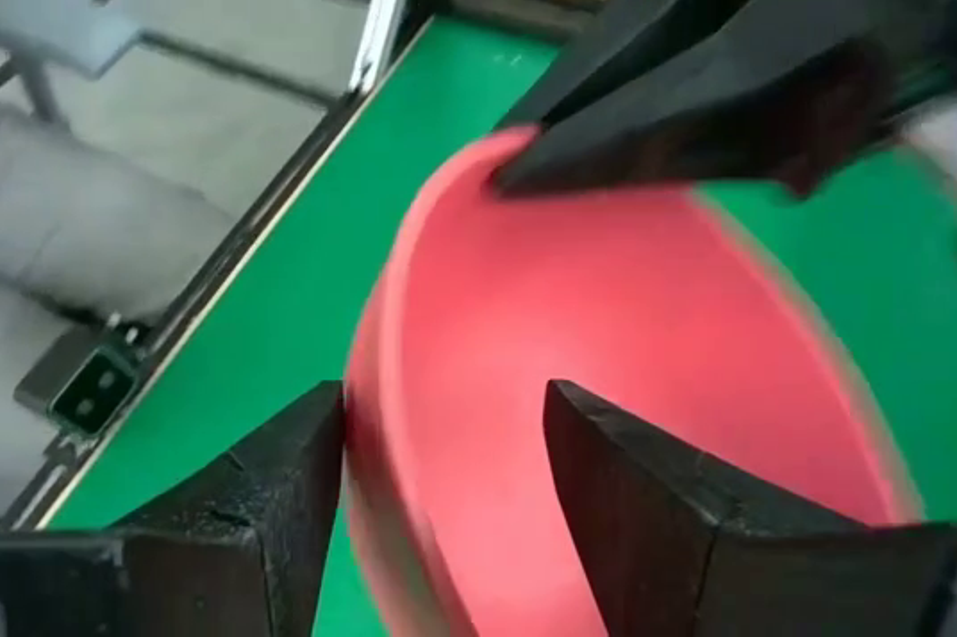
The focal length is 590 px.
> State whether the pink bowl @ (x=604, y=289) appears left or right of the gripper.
right
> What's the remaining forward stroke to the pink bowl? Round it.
0.07 m
